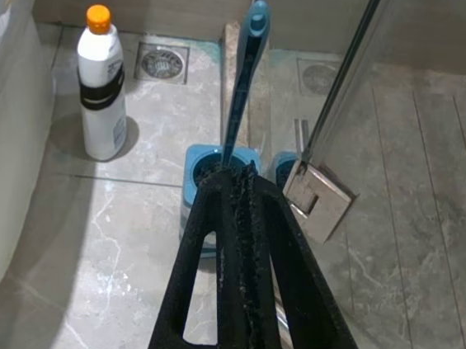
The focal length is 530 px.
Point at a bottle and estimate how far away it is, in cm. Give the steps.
Position in the image: (101, 85)
Edge pixels: (78, 83), (124, 81)
Size in the image = sqrt((124 - 78)^2 + (83 - 81)^2) = 46 px
Actual size: about 6.8 cm
Depth = focal length * actual size / size in the image = 530 * 6.8 / 46 = 78.3 cm
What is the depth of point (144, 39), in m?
1.067
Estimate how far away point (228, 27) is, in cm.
105.0
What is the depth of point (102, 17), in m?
0.711
